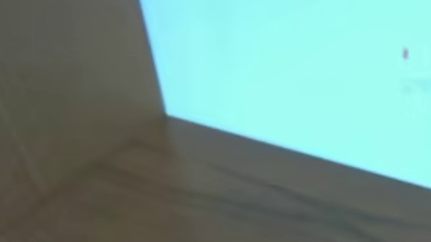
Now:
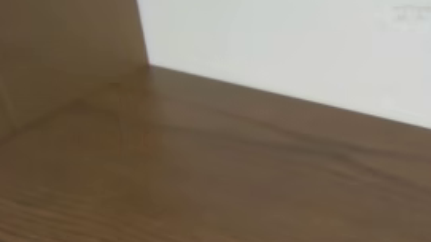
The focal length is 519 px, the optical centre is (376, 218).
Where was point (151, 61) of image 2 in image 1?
[169, 111]
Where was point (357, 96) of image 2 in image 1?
[365, 156]
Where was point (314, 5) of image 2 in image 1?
[322, 73]
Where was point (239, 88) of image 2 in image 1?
[252, 142]
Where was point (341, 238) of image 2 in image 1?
out of view
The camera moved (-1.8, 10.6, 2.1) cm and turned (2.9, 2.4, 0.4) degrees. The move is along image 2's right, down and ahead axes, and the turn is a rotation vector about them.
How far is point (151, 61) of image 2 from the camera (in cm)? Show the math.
In image 1: (169, 111)
Lens distortion: small
Corrected for the turn = (169, 111) rotated by (-2.9, -2.4, -0.4) degrees = (145, 138)
Disparity in y = 138 - 61 = 77 px
Pixels from centre = 138 - 218 = -80 px
Depth = (focal length × move down - pixels from centre × move ahead) / disparity = (519 × 10.6 - (-80) × 2.1) / 77 = (5501.4 - (-168)) / 77 = 5669.4 / 77 = 73.6 cm
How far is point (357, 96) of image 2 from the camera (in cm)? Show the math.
In image 1: (365, 156)
Lens distortion: small
Corrected for the turn = (365, 156) rotated by (-2.9, -2.4, -0.4) degrees = (343, 183)
Disparity in y = 183 - 96 = 87 px
Pixels from centre = 183 - 218 = -35 px
Depth = (focal length × move down - pixels from centre × move ahead) / disparity = (519 × 10.6 - (-35) × 2.1) / 87 = (5501.4 - (-73.5)) / 87 = 5574.9 / 87 = 64.1 cm
